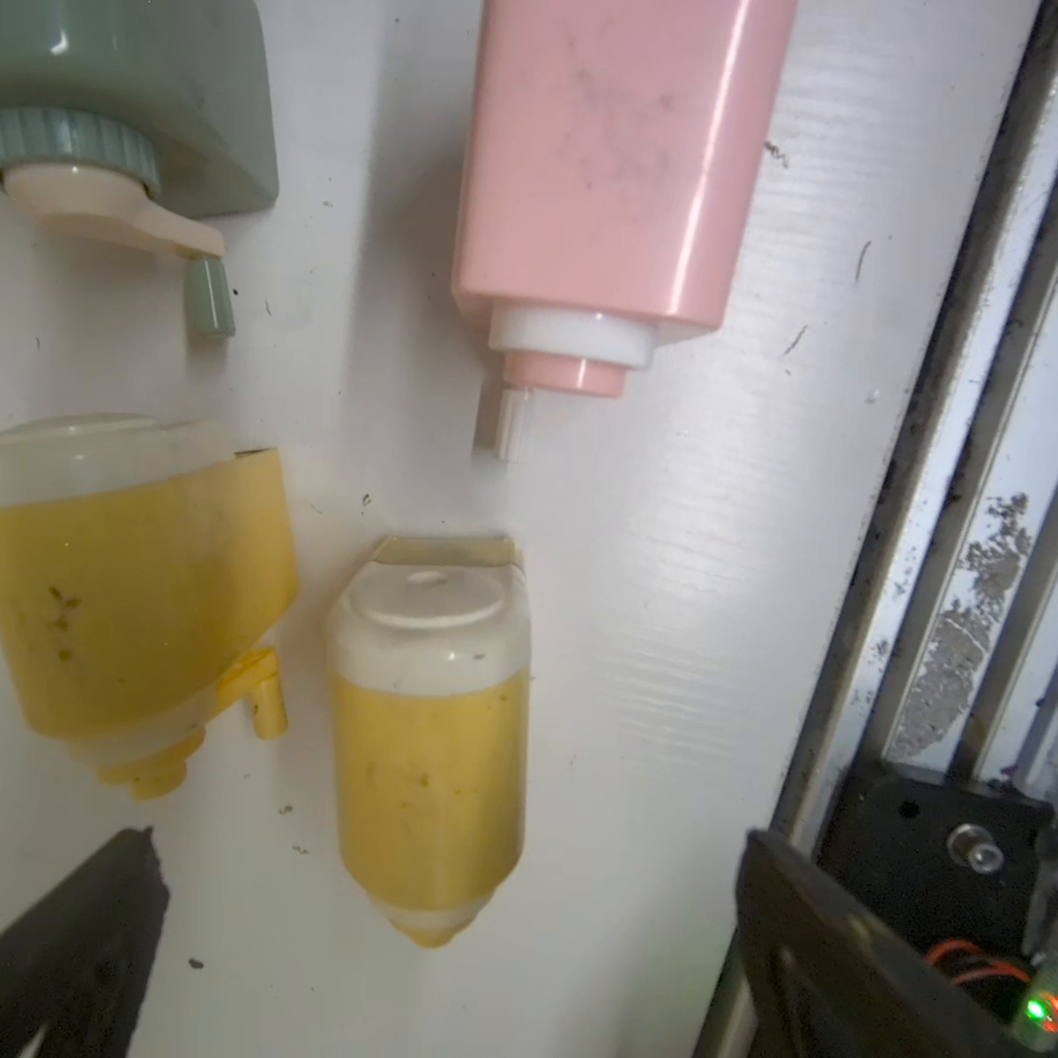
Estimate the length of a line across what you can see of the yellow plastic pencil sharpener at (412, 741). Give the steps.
Actual size ≈ 4.1 cm
Edges: (334, 742), (527, 740)
Size in pixels = √((527 − 334)² + (742 − 740)²) = 193 px
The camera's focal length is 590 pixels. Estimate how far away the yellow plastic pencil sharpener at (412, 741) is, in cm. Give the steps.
Distance from the camera = focal length × actual size ÷ size in pixels = 590 × 4.1 ÷ 193 = 12.5 cm
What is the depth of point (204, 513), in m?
0.142
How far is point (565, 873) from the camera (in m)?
0.216
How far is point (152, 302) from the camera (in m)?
0.188
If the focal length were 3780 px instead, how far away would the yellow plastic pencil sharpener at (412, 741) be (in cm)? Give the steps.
Distance from the camera = focal length × actual size ÷ size in pixels = 3780 × 4.1 ÷ 193 = 80.3 cm
